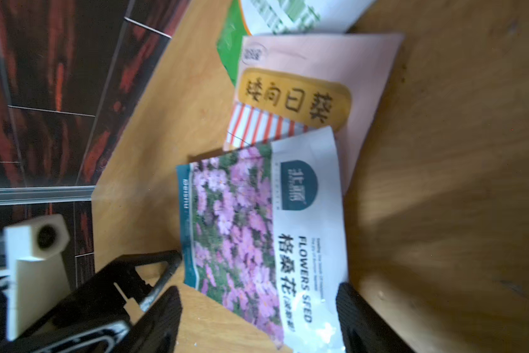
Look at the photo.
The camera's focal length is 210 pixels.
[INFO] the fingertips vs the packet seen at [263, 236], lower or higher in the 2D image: lower
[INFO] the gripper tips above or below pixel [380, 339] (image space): above
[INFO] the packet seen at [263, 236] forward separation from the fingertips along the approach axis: 3.9cm
